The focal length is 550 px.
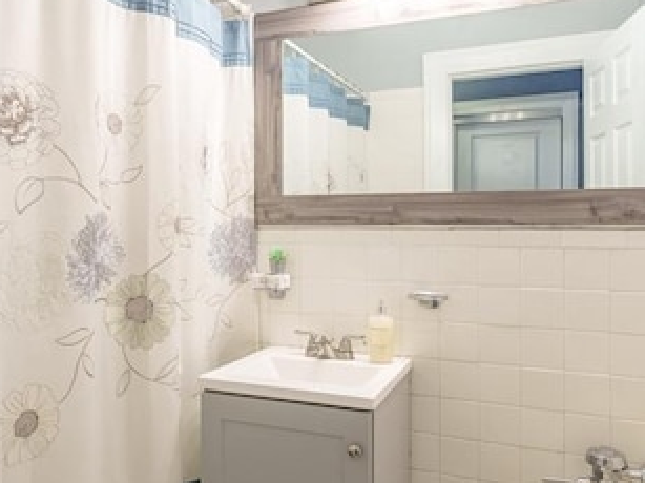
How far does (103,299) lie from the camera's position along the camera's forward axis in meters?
1.25

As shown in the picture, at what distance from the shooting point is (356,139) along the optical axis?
172 centimetres

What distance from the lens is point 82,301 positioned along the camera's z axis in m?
1.19

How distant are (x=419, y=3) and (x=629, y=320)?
41.2 inches

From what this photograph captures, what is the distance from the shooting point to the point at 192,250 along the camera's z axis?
1.50m

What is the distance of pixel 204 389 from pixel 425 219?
2.54 ft

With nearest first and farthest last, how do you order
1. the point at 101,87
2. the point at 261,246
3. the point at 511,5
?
the point at 101,87, the point at 511,5, the point at 261,246

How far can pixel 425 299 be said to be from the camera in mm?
1586

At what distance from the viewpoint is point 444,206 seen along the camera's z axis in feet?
5.19

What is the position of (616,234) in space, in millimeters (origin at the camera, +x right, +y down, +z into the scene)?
(753, -18, 1427)

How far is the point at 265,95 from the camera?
182cm

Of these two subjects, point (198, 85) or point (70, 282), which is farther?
point (198, 85)

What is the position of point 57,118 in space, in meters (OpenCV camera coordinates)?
(-0.55, -0.25, 1.13)

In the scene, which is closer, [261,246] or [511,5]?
[511,5]

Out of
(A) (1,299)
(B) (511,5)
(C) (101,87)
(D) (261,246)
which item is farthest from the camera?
(D) (261,246)

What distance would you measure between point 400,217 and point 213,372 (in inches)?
27.3

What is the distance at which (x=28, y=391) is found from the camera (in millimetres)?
1087

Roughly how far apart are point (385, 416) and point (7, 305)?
88 centimetres

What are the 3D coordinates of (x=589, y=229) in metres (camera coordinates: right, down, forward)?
(0.69, -0.03, 1.45)

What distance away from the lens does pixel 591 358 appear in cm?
144

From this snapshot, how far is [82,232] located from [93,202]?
0.23 feet

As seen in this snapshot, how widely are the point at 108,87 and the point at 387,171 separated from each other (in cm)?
81
